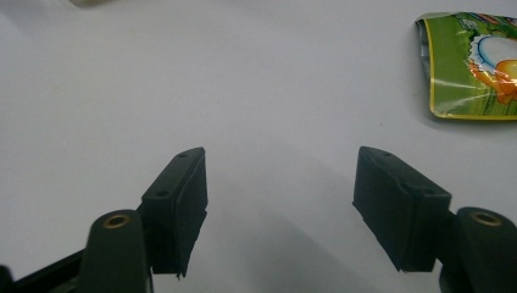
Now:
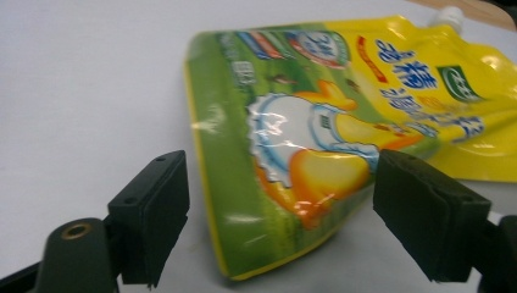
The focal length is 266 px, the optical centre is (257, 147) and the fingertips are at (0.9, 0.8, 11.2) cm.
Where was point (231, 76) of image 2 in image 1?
[459, 24]
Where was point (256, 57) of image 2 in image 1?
[480, 21]
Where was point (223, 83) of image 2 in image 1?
[454, 27]
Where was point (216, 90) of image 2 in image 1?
[448, 30]
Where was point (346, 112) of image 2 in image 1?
out of view
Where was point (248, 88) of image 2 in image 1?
[472, 29]
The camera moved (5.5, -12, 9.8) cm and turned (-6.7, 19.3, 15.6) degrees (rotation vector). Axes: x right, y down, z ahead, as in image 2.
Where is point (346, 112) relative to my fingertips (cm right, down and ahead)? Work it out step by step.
Match in image 1: out of view, so can't triangulate
Depth ≈ 10.0 cm
Right of the camera = (x − centre x) × depth ÷ focal length = (346 − 257) × 10.0 ÷ 266 = 3.3 cm
Down from the camera = (y − centre y) × depth ÷ focal length = (112 − 147) × 10.0 ÷ 266 = -1.3 cm
Offset = (right, down, depth) − fingertips = (3.3, -1.3, 10.0) − (0.9, 0.8, 11.2) = (2.4, -2.1, -1.2) cm
Between the fingers? no
